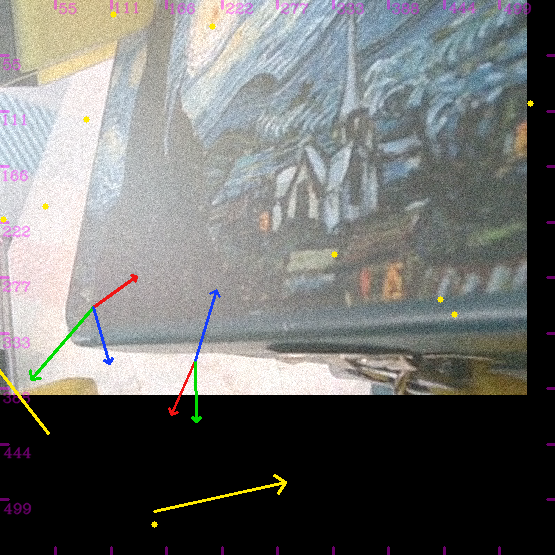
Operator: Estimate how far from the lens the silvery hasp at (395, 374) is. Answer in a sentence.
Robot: Measured from the camera, the silvery hasp at (395, 374) is 8.6 cm away.
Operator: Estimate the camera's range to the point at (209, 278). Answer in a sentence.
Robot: The point at (209, 278) appears at a camera distance of 7.8 cm.
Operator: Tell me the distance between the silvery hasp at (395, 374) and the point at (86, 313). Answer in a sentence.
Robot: The vector from the silvery hasp at (395, 374) to the point at (86, 313) has a length of 6.4 cm.
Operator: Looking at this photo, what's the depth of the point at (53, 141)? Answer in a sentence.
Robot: The distance from the camera to the point at (53, 141) is 58.5 cm.
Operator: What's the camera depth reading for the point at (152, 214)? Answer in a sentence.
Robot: From the viewpoint of this photo, the point at (152, 214) is 10.1 cm away.
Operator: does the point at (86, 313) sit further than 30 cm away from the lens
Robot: no
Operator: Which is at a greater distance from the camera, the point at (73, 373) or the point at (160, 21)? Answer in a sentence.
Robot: Comparing how far the point at (73, 373) and the point at (160, 21) are from the camera, the farther is the point at (73, 373).
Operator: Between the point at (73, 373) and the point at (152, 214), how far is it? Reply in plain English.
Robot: Straight-line distance, the point at (152, 214) to the point at (73, 373): 28.2 cm.
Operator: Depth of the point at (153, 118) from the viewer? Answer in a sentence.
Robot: From the viewpoint of this photo, the point at (153, 118) is 11.3 cm away.
